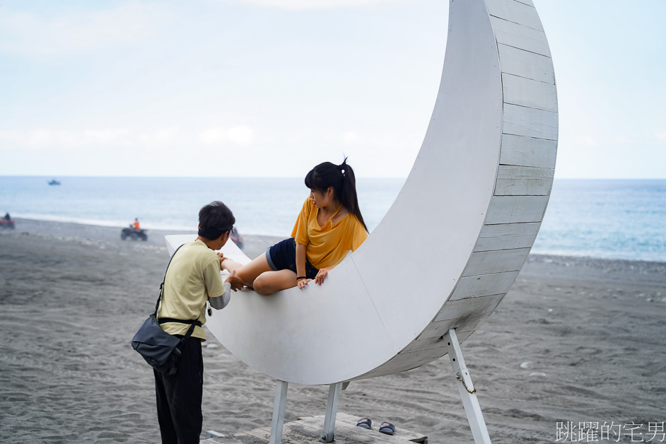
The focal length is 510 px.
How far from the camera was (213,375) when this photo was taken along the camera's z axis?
568 cm

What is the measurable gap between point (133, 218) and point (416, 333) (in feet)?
127

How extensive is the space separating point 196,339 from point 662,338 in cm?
694

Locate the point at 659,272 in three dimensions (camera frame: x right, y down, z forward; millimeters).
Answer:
(9857, 1524, 15484)

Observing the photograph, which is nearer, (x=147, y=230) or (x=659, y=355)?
(x=659, y=355)

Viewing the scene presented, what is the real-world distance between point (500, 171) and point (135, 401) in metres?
4.08

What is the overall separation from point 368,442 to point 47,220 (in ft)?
105

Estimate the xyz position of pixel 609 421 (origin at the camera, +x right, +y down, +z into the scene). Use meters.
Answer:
(2.40, 1.73, 4.46)

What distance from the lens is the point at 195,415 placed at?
2729 mm

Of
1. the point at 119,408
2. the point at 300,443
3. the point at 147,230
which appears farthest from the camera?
the point at 147,230

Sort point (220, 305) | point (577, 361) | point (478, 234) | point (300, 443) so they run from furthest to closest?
1. point (577, 361)
2. point (300, 443)
3. point (220, 305)
4. point (478, 234)

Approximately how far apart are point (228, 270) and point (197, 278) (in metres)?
1.05

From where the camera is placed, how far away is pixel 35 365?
5.42m

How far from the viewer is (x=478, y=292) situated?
229 centimetres

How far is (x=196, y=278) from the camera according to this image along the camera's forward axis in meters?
2.77

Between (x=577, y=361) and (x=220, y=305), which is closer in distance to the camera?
(x=220, y=305)

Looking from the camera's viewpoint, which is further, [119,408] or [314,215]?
[119,408]

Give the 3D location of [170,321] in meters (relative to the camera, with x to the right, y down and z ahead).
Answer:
(-0.86, 0.53, 2.73)

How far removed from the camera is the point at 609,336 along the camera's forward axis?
725 centimetres

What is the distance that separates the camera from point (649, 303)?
9820 millimetres

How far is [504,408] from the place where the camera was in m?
4.79

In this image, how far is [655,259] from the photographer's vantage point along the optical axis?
2048cm

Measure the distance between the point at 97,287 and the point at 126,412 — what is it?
606 cm
